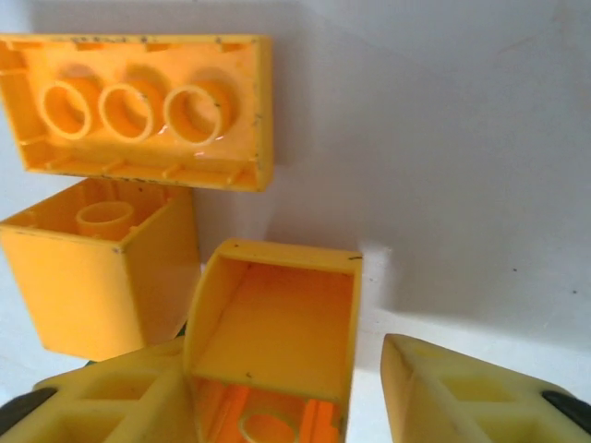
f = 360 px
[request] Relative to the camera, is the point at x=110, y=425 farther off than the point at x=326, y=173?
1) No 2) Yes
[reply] 1) No
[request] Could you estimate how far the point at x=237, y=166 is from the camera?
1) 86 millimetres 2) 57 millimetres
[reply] 1) 86 millimetres
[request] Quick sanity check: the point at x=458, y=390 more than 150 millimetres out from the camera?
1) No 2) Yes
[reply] 1) No
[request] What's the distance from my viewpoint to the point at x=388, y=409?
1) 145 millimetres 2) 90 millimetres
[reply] 2) 90 millimetres
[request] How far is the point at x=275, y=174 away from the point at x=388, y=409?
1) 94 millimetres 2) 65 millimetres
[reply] 2) 65 millimetres
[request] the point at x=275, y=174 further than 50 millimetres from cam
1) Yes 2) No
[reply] 1) Yes
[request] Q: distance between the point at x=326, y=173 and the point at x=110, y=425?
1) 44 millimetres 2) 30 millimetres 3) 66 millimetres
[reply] 3) 66 millimetres
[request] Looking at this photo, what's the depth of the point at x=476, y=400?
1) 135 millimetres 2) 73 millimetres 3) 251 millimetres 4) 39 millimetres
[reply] 2) 73 millimetres
